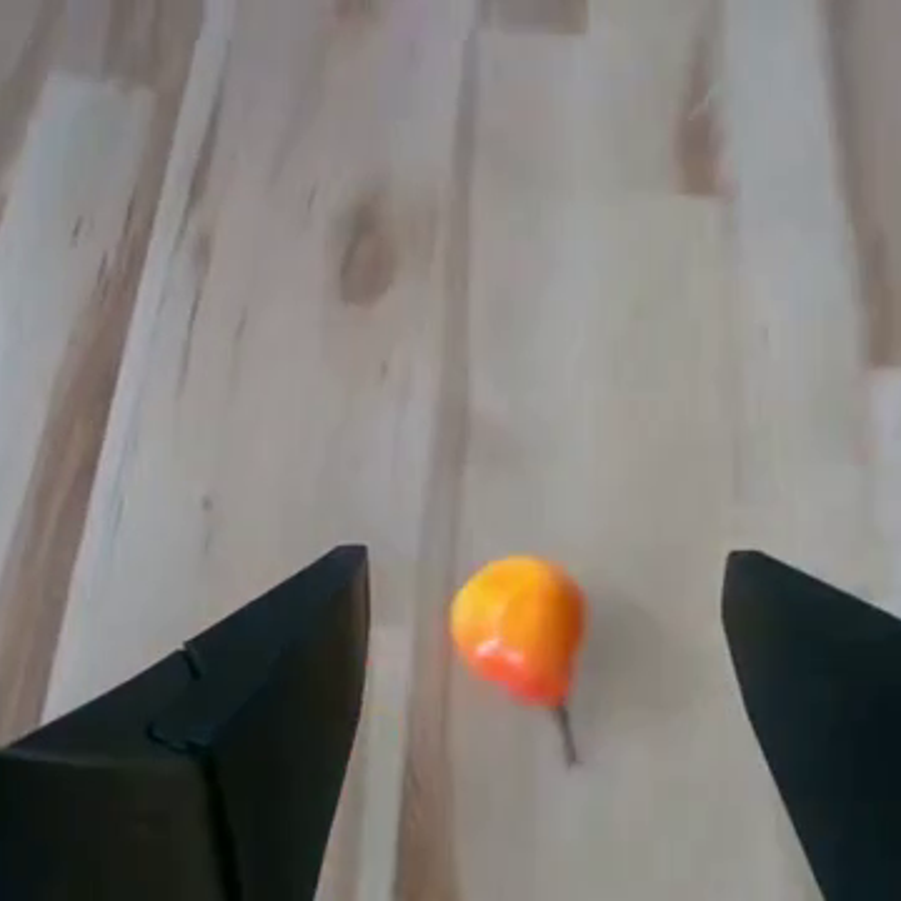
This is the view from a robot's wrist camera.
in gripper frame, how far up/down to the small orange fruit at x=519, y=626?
down: 4.5 centimeters
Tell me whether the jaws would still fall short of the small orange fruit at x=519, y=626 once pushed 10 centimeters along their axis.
no
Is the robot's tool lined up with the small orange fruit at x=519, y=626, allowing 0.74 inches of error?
no
